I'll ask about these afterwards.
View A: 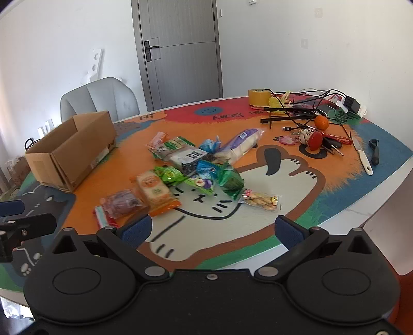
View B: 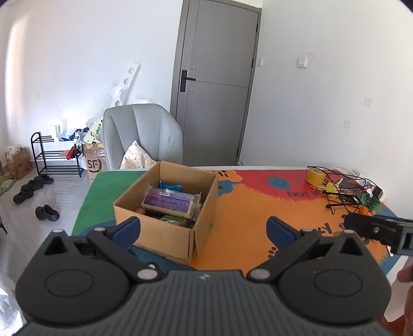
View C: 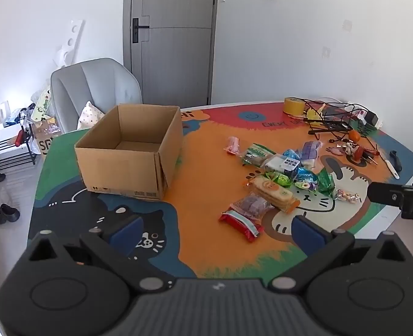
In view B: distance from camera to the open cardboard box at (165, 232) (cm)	29
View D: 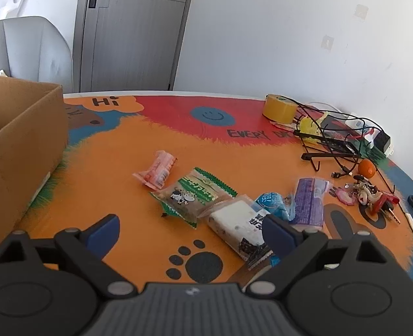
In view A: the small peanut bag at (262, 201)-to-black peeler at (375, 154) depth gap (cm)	7
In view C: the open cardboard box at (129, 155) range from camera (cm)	32
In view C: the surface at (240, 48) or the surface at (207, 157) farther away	surface at (240, 48)
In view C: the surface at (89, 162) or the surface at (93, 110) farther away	surface at (93, 110)
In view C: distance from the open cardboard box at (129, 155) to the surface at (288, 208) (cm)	27
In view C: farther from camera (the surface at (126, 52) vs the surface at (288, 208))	surface at (126, 52)
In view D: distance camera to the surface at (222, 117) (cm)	49
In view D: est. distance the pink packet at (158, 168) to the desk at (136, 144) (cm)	9
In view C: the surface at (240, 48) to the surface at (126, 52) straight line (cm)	98
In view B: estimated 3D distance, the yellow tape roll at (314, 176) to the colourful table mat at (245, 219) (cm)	40
